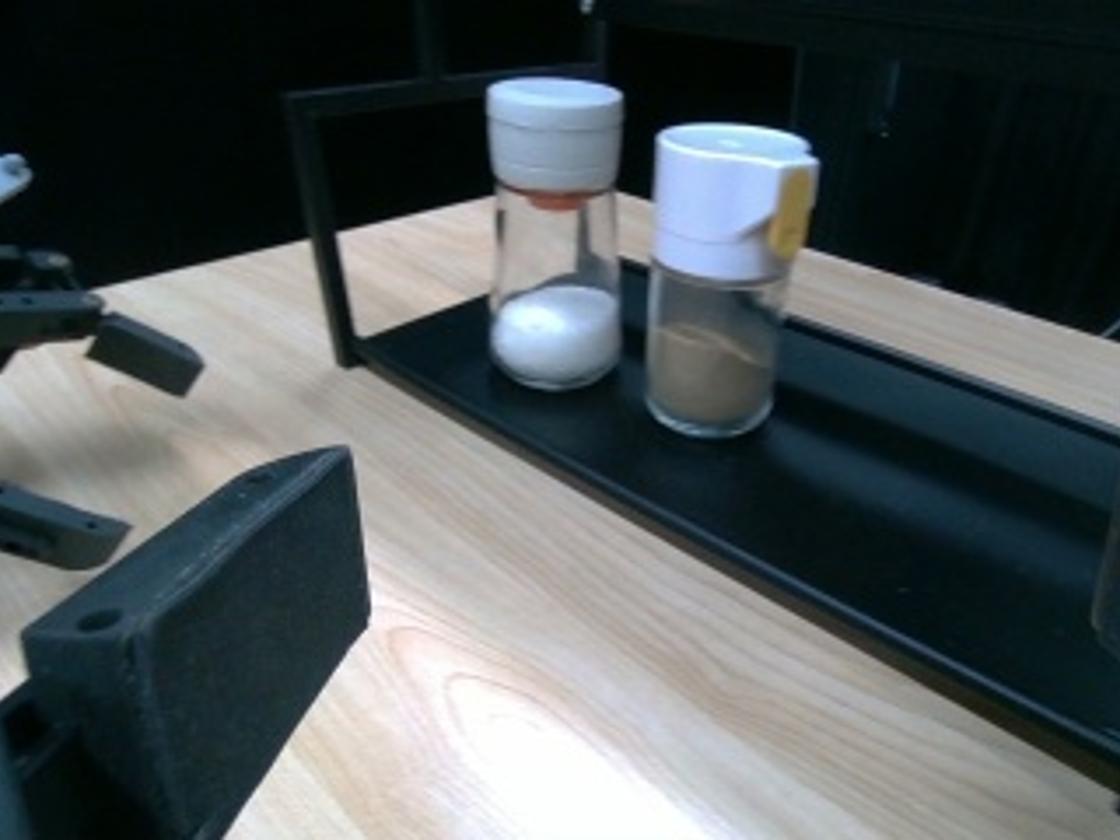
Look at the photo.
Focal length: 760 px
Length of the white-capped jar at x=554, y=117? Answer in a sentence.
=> It measures roughly 13.9 cm.
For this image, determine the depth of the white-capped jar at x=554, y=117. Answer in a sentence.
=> It's roughly 30.4 cm from the lens.
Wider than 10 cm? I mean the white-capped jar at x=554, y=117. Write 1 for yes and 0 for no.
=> 0
